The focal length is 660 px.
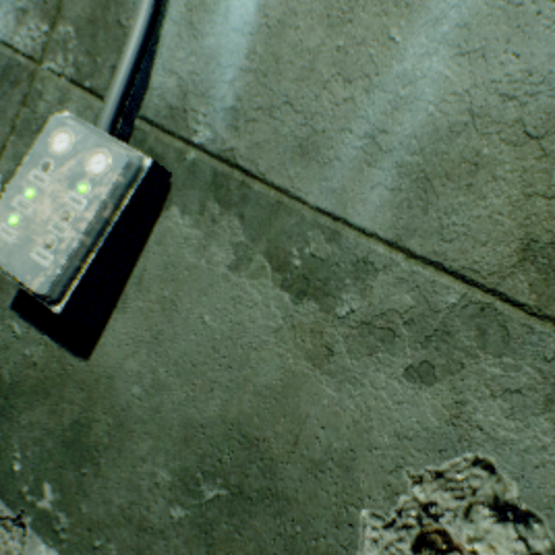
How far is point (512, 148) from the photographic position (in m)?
1.09

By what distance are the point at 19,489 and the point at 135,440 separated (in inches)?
14.3

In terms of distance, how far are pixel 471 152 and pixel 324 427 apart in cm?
58

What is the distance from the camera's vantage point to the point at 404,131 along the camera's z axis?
1246 mm

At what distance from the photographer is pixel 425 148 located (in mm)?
1212

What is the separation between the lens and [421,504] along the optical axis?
1.09 meters

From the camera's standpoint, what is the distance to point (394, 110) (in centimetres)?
127

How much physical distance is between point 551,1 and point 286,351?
2.59 feet

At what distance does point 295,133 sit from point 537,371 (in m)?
0.71

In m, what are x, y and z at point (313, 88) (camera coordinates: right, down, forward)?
(0.08, -0.38, 1.39)

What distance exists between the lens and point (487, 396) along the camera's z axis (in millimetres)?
1065

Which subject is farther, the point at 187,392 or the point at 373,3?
the point at 187,392

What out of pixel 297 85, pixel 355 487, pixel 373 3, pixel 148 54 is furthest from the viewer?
pixel 148 54

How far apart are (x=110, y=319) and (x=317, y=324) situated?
571 mm

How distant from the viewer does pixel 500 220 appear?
1098 millimetres

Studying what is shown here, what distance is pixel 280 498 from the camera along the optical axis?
1.28 metres

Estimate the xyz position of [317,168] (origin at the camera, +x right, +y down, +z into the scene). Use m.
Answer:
(0.09, -0.22, 1.38)

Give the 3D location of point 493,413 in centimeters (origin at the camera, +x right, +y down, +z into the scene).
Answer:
(36, 23, 105)

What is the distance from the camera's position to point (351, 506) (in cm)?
118

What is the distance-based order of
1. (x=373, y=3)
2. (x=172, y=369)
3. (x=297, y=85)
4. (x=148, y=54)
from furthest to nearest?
(x=148, y=54)
(x=172, y=369)
(x=297, y=85)
(x=373, y=3)

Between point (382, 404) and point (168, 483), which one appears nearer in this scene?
point (382, 404)

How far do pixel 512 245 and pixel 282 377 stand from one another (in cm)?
53
